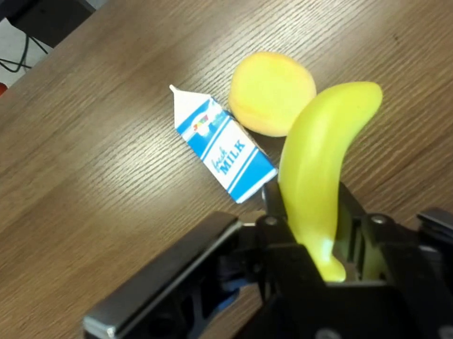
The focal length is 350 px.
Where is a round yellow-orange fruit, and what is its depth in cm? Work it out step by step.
Pixel: (272, 86)
Opposite edges: (243, 125), (292, 59)
Apparent size = sqrt((292 - 243)**2 + (125 - 59)**2) = 82 px
Physical size ~ 5.9 cm
Distance from the camera = focal length * physical size / apparent size = 350 * 5.9 / 82 = 25.2 cm
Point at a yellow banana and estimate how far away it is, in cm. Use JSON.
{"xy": [331, 120], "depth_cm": 15.8}
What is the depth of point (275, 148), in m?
0.302
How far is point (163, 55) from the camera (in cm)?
31.6
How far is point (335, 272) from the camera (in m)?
0.159
